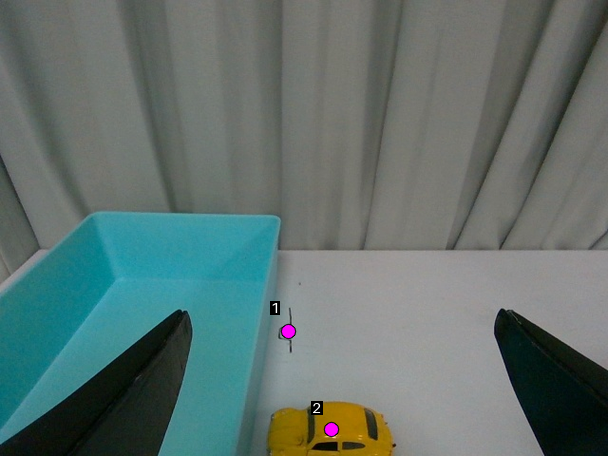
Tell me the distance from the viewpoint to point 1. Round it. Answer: 0.44 m
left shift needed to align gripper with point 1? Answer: Yes
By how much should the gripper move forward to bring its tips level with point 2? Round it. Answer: 0.10 m
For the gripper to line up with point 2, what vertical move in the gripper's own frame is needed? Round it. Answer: Down 0.21 m
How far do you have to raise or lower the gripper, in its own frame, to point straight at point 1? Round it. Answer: Down 0.25 m
